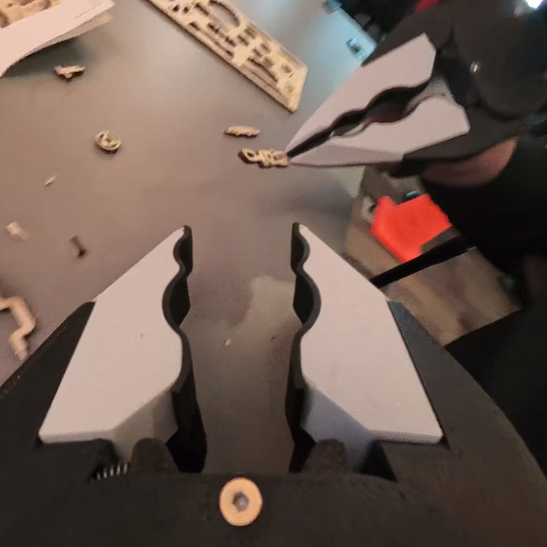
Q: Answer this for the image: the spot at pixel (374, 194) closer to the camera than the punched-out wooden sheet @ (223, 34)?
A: No
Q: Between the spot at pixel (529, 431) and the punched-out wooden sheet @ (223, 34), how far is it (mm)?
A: ~374 millimeters
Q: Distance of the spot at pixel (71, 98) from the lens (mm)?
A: ~190 millimeters
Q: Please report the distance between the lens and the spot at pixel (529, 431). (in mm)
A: ~201 millimeters
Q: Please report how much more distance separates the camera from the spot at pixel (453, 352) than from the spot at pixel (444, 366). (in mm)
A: ~201 millimeters
